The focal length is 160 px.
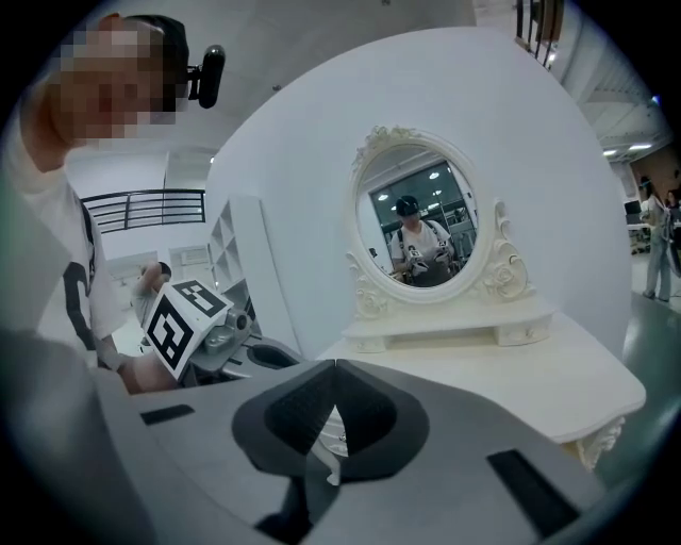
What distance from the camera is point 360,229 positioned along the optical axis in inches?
27.09

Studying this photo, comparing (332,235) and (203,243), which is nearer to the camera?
(332,235)

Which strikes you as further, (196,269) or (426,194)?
(196,269)

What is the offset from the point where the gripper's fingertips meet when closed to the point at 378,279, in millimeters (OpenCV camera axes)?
(174, -57, 532)

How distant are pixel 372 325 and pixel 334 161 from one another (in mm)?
828

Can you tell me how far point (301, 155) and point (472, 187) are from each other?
935mm

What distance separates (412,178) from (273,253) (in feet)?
3.362

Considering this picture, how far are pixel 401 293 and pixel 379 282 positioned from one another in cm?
9.9

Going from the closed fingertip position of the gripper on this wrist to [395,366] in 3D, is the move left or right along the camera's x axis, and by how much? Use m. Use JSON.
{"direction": "right", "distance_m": 0.193}

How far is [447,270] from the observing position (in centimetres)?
51.1

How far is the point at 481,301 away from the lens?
0.429m

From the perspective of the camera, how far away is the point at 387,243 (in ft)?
2.088

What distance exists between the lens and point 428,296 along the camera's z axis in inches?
20.98

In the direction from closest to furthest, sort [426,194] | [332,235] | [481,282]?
[481,282]
[426,194]
[332,235]

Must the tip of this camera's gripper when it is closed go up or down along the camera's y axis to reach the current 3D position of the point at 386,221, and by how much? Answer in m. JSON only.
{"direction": "up", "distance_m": 0.294}

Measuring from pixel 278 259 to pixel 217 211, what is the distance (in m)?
1.725

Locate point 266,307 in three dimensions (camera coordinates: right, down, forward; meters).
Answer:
(-0.494, 0.187, 1.063)

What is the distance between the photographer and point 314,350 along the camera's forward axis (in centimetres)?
109.2

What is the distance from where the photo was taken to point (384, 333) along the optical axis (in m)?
0.536

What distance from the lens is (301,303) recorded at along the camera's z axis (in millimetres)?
1078

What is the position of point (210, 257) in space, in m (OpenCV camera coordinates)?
(-1.405, -0.259, 1.497)

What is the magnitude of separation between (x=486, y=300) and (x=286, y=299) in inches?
45.66

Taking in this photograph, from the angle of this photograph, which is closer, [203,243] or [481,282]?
[481,282]

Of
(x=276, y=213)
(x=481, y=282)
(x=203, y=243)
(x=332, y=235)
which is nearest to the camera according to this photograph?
(x=481, y=282)

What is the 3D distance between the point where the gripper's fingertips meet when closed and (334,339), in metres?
0.887

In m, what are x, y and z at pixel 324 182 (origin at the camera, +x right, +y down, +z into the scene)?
(-0.071, -0.530, 0.787)

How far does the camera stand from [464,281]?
45.5 cm
